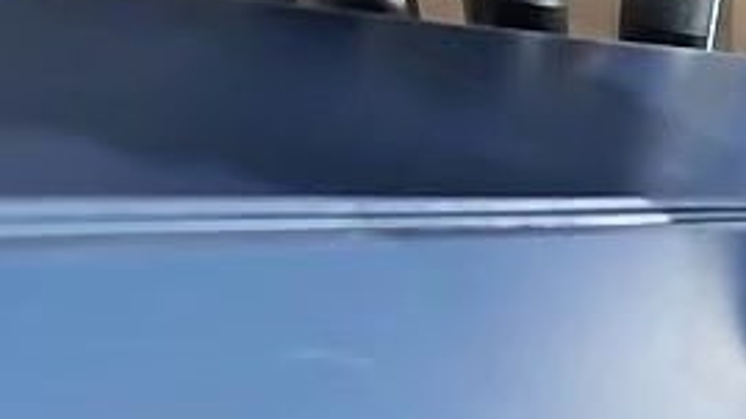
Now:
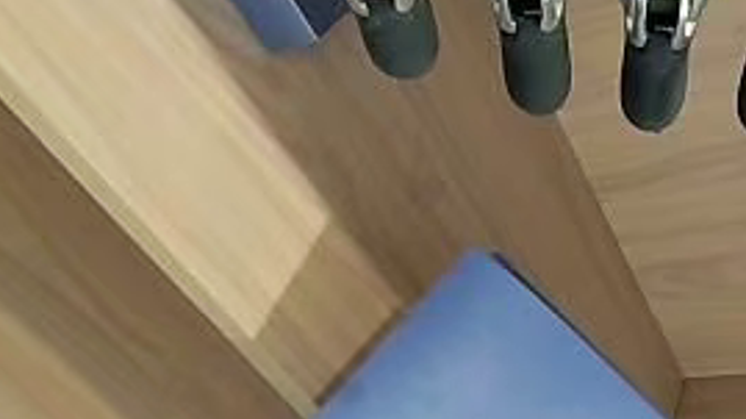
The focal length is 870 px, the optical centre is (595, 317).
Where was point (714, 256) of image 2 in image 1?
out of view
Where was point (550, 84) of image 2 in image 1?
moved
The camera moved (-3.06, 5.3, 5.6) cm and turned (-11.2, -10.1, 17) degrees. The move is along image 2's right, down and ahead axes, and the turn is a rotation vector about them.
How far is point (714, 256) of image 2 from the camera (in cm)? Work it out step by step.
Match in image 1: out of view, so can't triangulate
Estimated depth ~ 76.1 cm
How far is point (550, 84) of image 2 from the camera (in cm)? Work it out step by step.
Match in image 1: it moved, so can't triangulate
Estimated depth ~ 19.1 cm
